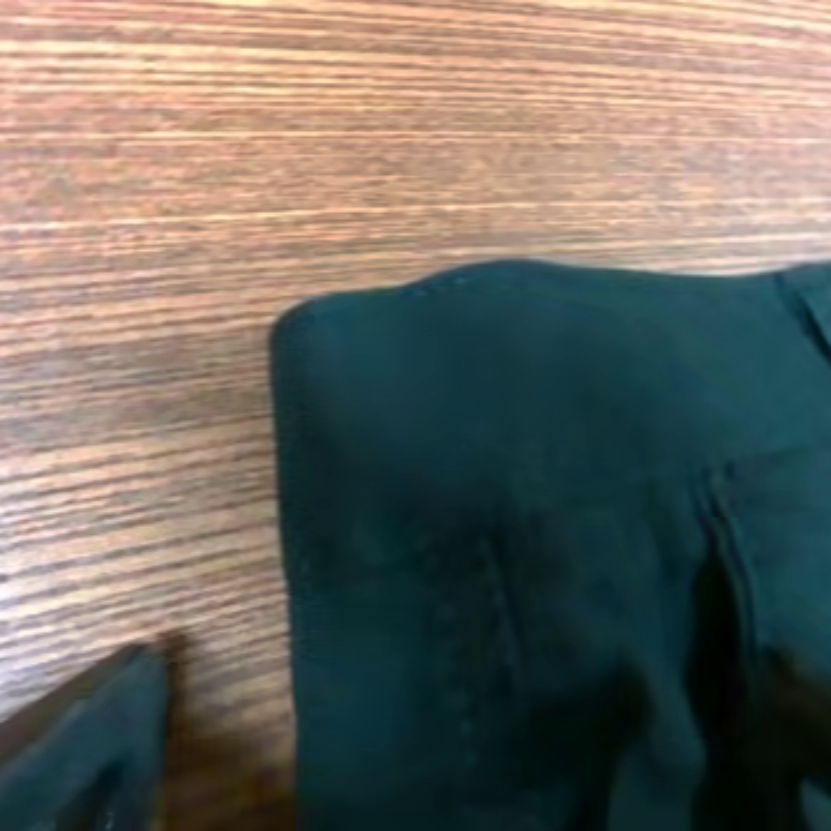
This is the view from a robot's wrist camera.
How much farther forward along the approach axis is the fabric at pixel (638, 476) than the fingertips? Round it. ~0.04 metres
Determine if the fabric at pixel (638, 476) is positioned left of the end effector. no
